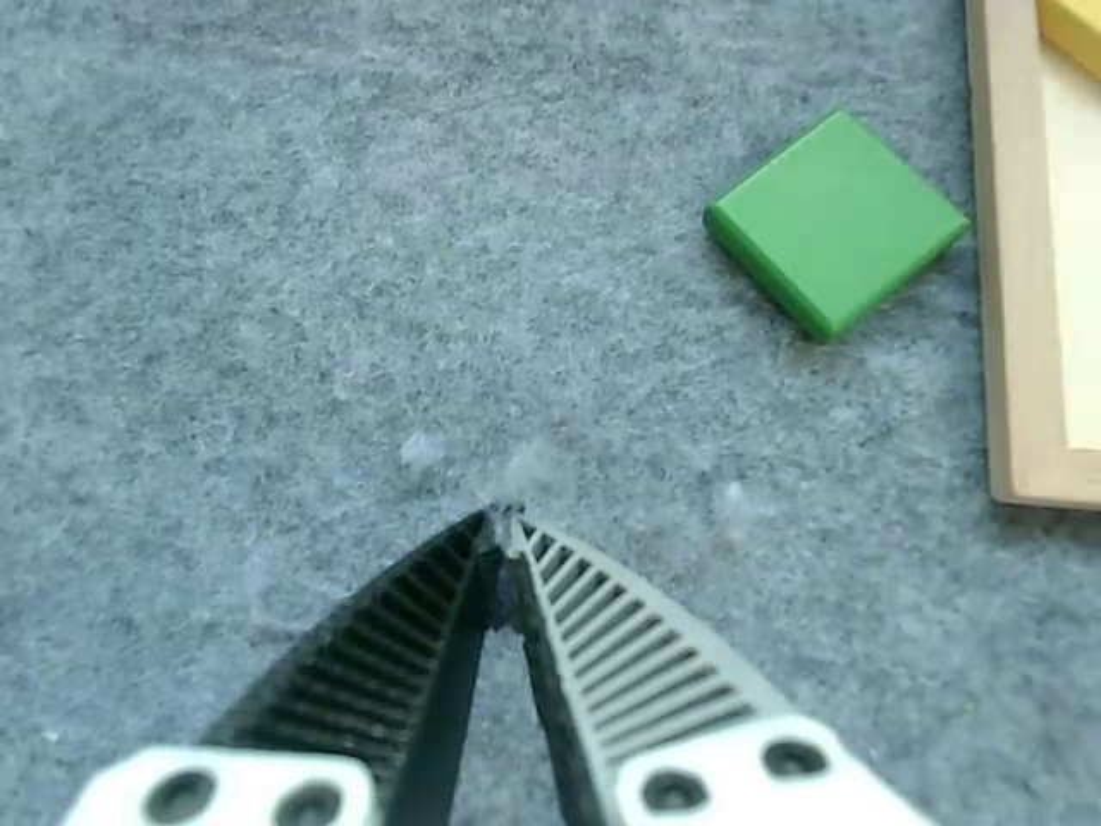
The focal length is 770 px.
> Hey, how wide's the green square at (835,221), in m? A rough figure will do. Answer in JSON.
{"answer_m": 0.04}
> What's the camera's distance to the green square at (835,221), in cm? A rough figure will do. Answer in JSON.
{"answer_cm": 15}
